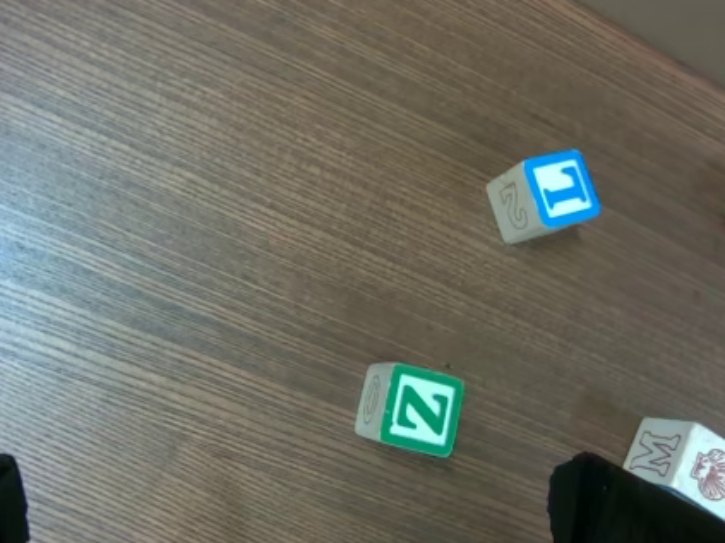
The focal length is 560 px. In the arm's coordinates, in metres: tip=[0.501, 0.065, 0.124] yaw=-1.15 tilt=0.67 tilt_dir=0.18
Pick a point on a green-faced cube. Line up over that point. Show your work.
Green-faced cube: at (408, 408)
Going straight down, the gripper lands at: (235, 433)
Gap right in the image ≈ 0.062 m
Gap up in the image ≈ 0.011 m
Image right, in the arm's axes = (cos(yaw), sin(yaw)) = (cos(-1.15), sin(-1.15)) = (0.408, -0.913)
Image up, in the arm's axes = (-sin(yaw), cos(yaw)) = (0.913, 0.408)
Move = gap right · image right + gap up · image up = 0.062 · (0.408, -0.913) + 0.011 · (0.913, 0.408) = (0.035, -0.052) m
Target = tip + move = (0.501, 0.065) + (0.035, -0.052) = (0.536, 0.013) m
Distance to move = √(0.035² + (-0.052)²) = 0.063 m
Lined up to begin with (within 0.02 m)? 0.063 ≥ 0.02, so no
